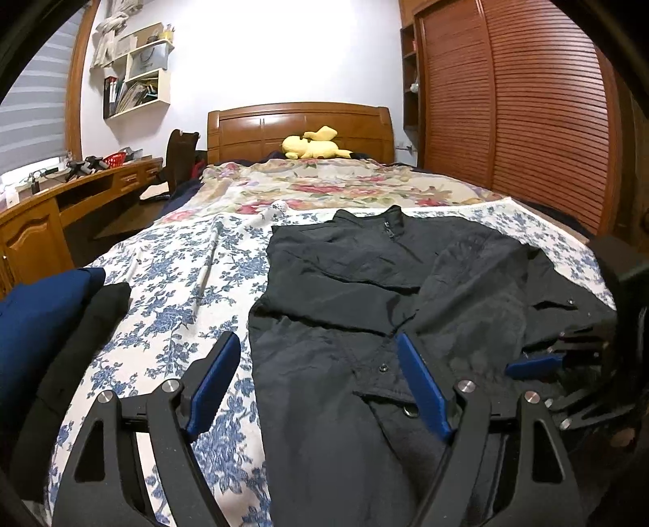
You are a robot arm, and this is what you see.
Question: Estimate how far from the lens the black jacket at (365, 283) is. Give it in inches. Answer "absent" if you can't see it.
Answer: 12.5

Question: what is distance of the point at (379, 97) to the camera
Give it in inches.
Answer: 65.0

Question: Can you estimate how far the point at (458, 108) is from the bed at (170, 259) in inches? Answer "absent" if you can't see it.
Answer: 60.7

